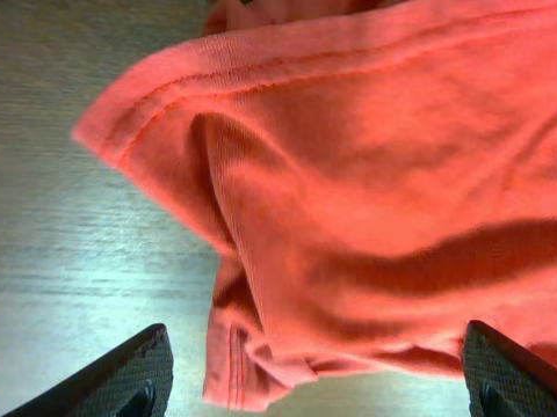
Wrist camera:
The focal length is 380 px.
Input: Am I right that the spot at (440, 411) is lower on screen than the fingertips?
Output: Yep.
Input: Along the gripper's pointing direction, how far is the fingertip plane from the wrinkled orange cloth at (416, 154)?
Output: 0.062 metres.
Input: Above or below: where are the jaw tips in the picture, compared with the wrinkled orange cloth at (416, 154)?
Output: Below.
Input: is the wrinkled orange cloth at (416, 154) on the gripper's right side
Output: Yep.
